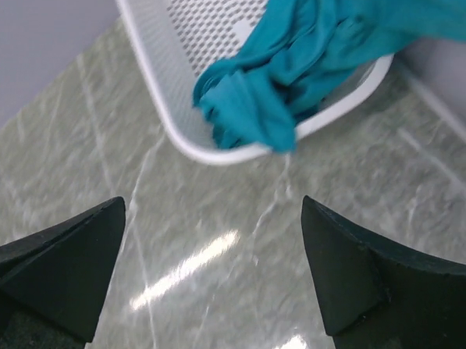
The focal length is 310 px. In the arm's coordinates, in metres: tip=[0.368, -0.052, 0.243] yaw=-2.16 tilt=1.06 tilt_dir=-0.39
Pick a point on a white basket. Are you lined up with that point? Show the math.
White basket: pixel (183, 25)
Where the gripper would land if lowered vertically: (284, 211)
Gap right in the picture: about -0.134 m
Gap up in the picture: about 0.265 m
Picture right, in the arm's axes = (cos(yaw), sin(yaw)) = (cos(-2.16), sin(-2.16)) = (-0.556, -0.831)
Picture up, in the arm's axes = (-sin(yaw), cos(yaw)) = (0.831, -0.556)
Move = gap right * picture right + gap up * picture up = -0.134 * (-0.556, -0.831) + 0.265 * (0.831, -0.556) = (0.295, -0.036) m
Goal = tip + move = (0.368, -0.052) + (0.295, -0.036) = (0.663, -0.088) m
Length of the move = sqrt(0.295^2 + (-0.036)^2) = 0.297 m
Lined up (within 0.02 m)? 0.297 >= 0.02, so no
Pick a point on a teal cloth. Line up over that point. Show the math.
Teal cloth: pixel (319, 29)
Where the gripper would land if lowered vertically: (284, 211)
Gap right in the picture: about 0.052 m
Gap up in the picture: about 0.170 m
Picture right, in the arm's axes = (cos(yaw), sin(yaw)) = (cos(-2.16), sin(-2.16)) = (-0.556, -0.831)
Picture up, in the arm's axes = (-sin(yaw), cos(yaw)) = (0.831, -0.556)
Move = gap right * picture right + gap up * picture up = 0.052 * (-0.556, -0.831) + 0.170 * (0.831, -0.556) = (0.112, -0.138) m
Goal = tip + move = (0.368, -0.052) + (0.112, -0.138) = (0.480, -0.190) m
Length of the move = sqrt(0.112^2 + (-0.138)^2) = 0.178 m
Lined up before moving (within 0.02 m)? 0.178 >= 0.02, so no
